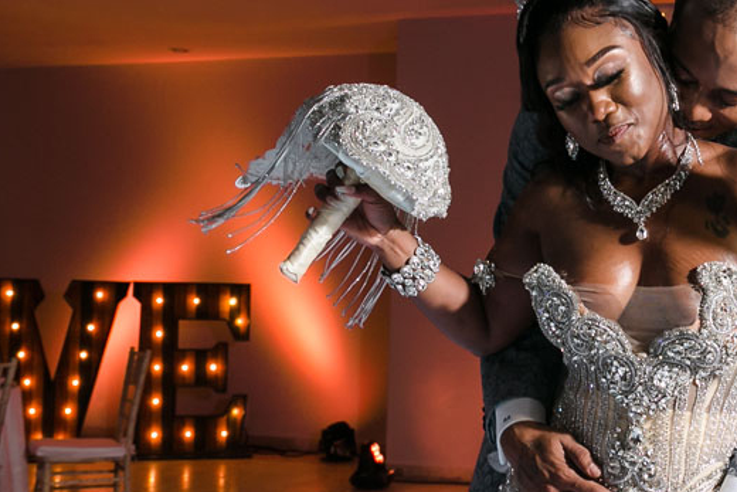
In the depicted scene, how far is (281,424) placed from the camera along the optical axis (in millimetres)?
11090

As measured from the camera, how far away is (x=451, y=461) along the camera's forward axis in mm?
9525

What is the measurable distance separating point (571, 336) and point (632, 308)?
3.9 inches

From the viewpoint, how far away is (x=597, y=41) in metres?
1.65

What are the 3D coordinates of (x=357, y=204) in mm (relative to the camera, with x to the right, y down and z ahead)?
(-13, -55, 1819)

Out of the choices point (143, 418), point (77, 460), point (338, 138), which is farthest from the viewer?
point (143, 418)

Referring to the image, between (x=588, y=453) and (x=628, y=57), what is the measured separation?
54 centimetres

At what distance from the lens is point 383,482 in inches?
360

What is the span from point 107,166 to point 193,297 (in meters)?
1.78

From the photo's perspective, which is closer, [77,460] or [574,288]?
[574,288]

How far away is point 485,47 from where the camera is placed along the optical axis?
31.0 feet

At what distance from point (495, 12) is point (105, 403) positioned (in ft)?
15.6

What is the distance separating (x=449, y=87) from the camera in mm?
9544

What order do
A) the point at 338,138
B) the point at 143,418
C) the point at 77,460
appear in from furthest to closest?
the point at 143,418 → the point at 77,460 → the point at 338,138

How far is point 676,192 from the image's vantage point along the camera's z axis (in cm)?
183

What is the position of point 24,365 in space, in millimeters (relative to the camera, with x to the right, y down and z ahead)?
(-2846, 997, 11404)

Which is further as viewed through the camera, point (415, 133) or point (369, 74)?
point (369, 74)

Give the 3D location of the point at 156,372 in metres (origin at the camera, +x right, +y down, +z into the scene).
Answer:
(-1.65, 0.99, 10.68)

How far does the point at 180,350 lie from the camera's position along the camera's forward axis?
35.5 ft

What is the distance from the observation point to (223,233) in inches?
454

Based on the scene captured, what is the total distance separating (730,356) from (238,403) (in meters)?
9.23

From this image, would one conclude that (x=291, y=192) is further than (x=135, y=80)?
No

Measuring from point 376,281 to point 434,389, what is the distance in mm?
7714
